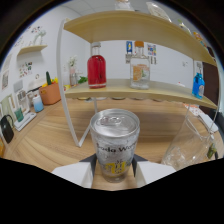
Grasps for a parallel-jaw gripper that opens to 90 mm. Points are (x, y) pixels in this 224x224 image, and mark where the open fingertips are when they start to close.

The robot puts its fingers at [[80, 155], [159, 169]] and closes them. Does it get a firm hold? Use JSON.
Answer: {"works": false, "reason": "slips"}

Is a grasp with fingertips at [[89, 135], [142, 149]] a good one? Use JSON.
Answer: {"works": true}

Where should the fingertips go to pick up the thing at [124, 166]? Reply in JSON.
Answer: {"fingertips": [[86, 138], [144, 138]]}

